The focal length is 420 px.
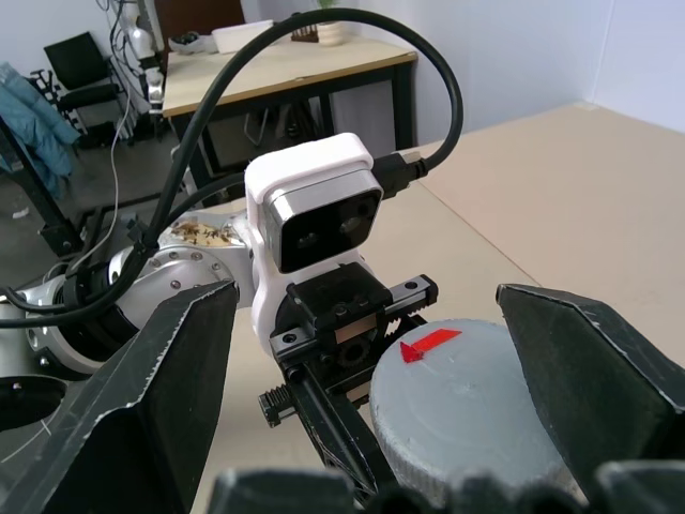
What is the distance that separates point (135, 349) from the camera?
6.5 centimetres

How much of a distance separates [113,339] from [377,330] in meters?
0.16

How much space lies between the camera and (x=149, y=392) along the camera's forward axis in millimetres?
59

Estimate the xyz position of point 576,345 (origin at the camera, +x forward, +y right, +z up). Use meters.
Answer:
(0.072, 0.041, -0.015)

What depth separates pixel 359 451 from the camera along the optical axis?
0.413ft

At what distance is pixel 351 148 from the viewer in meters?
0.15

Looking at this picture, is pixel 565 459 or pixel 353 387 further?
pixel 353 387

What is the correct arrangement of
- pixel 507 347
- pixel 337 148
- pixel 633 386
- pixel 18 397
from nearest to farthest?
1. pixel 633 386
2. pixel 507 347
3. pixel 337 148
4. pixel 18 397

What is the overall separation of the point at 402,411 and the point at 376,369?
15 millimetres

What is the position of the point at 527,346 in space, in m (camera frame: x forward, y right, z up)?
(0.086, 0.039, -0.018)

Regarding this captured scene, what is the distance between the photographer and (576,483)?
0.243ft

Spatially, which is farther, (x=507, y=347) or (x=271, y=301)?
(x=271, y=301)

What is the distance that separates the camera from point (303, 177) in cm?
14.5

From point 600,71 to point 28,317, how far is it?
88.9 cm

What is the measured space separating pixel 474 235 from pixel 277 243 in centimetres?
38.8

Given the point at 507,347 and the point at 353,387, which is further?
the point at 353,387

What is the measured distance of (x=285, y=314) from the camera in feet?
0.56

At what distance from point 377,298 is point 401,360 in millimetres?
57

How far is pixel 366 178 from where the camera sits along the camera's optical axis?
0.15 m

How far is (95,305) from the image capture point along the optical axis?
8.37 inches

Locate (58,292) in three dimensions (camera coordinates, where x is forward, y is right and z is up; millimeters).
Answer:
(243, -165, -20)

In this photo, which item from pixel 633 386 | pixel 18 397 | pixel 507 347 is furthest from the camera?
pixel 18 397

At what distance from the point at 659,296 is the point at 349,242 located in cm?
35.8
